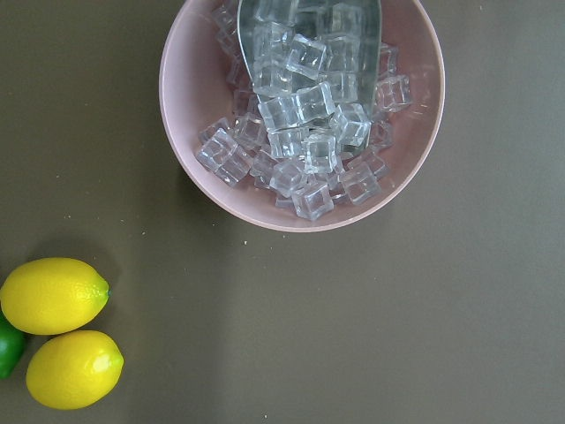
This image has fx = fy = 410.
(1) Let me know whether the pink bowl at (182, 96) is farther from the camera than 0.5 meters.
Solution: no
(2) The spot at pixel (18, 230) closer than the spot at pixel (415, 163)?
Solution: no
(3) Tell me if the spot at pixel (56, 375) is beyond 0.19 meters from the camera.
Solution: yes
